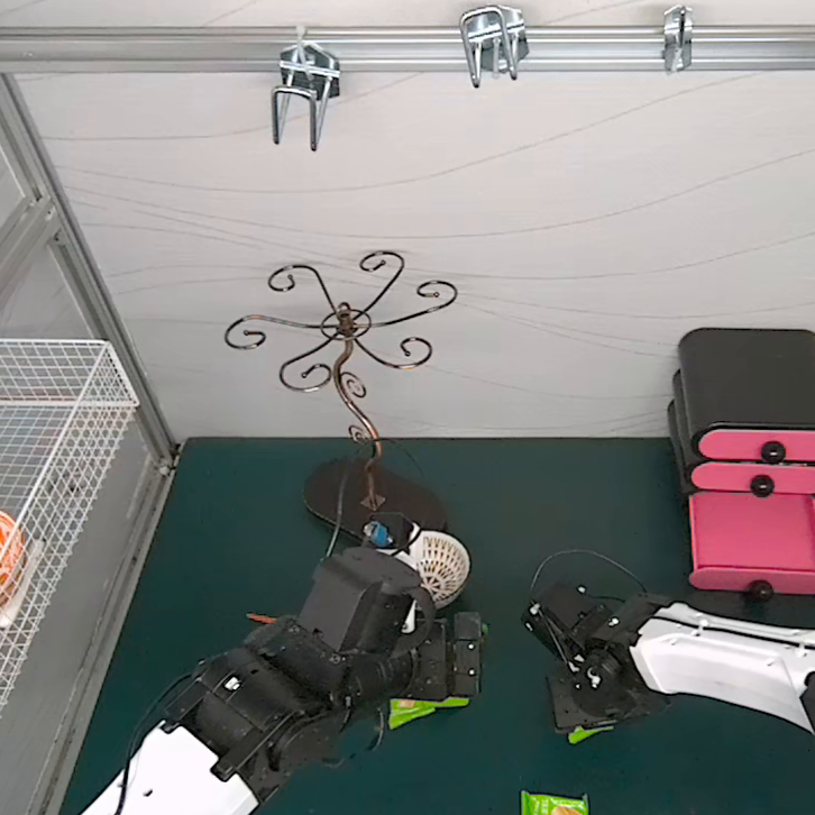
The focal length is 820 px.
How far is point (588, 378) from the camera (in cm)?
119.7
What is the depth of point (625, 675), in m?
0.704
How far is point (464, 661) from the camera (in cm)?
65.9
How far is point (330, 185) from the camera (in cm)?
95.9
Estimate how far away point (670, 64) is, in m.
0.806
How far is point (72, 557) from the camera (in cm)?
71.2
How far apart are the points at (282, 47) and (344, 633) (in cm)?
61.2
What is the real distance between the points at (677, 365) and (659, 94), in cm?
37.3
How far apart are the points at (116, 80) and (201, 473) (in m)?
0.520
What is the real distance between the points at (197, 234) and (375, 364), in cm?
34.9
